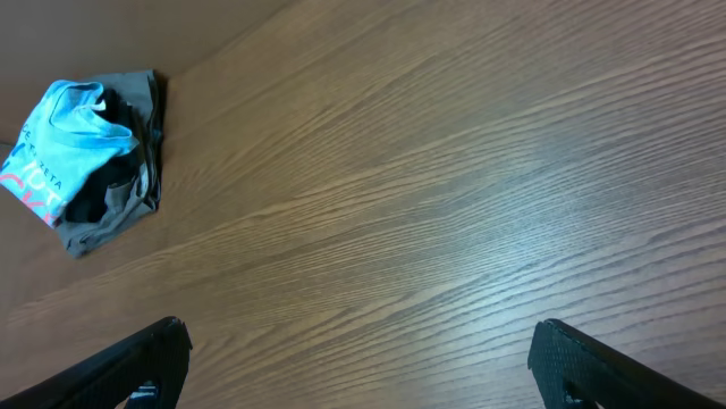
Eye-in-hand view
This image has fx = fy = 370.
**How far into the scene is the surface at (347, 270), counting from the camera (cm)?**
44.2 centimeters

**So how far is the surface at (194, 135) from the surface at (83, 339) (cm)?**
40.8 centimeters

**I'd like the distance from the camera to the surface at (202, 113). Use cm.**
67.2 centimeters

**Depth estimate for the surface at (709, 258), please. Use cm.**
29.3 centimeters

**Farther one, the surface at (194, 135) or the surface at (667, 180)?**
The surface at (194, 135)

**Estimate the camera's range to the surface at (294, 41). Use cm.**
61.1 centimeters

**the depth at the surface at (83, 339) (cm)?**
64.2 centimeters

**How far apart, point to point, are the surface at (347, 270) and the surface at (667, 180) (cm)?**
32.6 centimeters

